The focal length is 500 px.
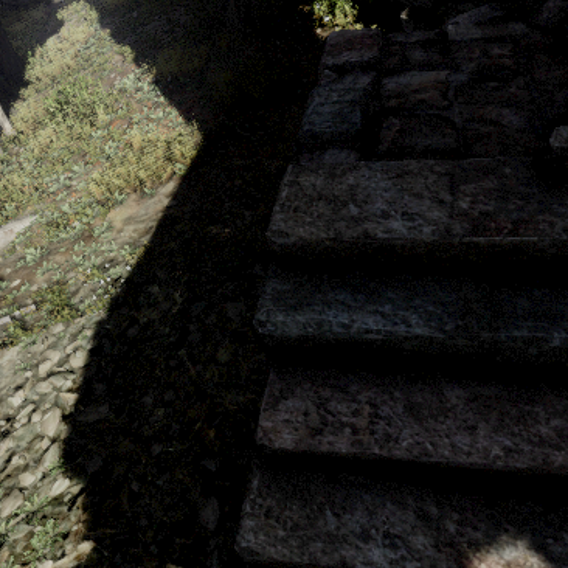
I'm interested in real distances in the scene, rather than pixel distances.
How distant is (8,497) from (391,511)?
2.98 m

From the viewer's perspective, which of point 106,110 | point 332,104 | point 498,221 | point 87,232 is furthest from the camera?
point 106,110

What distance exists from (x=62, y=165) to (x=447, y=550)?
23.2ft

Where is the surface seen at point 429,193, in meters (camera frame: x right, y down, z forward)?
(0.93, -0.55, 3.25)

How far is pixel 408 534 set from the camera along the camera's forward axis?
2558mm

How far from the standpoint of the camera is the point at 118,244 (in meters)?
5.73

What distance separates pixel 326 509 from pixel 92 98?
7.40m

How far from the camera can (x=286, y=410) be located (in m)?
2.92

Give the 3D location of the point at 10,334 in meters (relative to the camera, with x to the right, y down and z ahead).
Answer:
(-2.79, 0.55, 5.10)

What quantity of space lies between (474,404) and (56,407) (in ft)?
11.2

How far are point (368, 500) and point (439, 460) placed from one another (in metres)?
0.49

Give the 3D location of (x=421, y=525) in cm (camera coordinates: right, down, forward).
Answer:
(77, 135, 259)

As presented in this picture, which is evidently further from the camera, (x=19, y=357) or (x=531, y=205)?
(x=19, y=357)

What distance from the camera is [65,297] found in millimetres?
5222

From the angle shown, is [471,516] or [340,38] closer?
[471,516]

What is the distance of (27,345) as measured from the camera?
16.0ft

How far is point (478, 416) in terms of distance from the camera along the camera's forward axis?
107 inches

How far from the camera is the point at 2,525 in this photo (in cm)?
353

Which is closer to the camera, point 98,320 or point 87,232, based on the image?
point 98,320

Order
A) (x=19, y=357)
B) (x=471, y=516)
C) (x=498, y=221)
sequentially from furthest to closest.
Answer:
(x=19, y=357), (x=498, y=221), (x=471, y=516)

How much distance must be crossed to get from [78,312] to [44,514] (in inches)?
80.8

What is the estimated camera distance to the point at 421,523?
2.60 meters

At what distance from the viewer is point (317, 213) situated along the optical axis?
128 inches
